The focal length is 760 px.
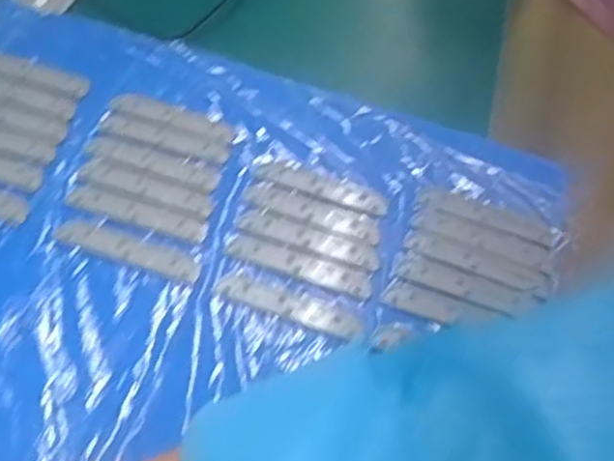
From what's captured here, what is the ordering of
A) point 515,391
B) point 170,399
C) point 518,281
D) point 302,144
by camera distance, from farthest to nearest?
point 302,144, point 518,281, point 170,399, point 515,391

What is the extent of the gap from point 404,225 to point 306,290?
2.77 inches

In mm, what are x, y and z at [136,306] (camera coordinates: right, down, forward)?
(-84, 38, 382)

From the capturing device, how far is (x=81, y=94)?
46.6 centimetres

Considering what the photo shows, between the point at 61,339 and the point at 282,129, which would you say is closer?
the point at 61,339

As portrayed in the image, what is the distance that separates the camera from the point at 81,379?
0.357m

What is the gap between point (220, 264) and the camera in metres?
0.399

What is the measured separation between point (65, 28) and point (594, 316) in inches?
15.59

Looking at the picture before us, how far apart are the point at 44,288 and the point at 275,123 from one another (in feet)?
0.542

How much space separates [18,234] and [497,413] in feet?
0.881

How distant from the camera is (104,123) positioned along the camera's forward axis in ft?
1.475

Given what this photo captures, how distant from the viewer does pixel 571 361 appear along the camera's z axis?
24.4 centimetres

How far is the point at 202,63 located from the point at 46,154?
11.5cm

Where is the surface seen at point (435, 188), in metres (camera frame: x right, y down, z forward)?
(0.075, -0.024, 0.439)

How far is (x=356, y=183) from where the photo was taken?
438mm

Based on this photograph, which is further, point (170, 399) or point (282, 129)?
point (282, 129)

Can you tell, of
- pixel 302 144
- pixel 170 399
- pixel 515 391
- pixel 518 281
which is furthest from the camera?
pixel 302 144

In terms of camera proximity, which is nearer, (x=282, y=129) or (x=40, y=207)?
(x=40, y=207)

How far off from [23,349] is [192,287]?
0.275ft

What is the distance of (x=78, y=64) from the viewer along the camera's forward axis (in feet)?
1.580

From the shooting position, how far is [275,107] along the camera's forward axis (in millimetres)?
469

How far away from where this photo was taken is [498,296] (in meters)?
0.398

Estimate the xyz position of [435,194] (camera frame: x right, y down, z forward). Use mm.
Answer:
(74, -21, 436)
